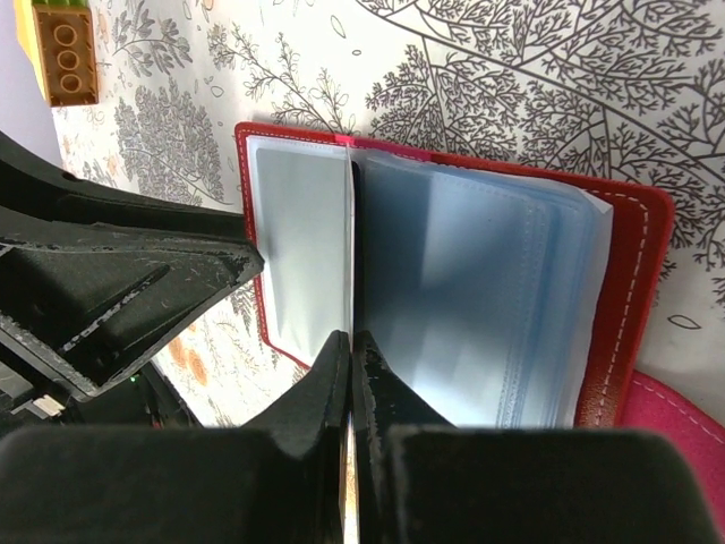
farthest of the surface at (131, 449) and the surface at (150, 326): the surface at (150, 326)
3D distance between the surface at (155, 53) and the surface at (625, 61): 23.6 centimeters
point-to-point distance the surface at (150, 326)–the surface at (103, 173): 25.8 centimeters
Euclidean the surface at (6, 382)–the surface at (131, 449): 18.2 centimeters
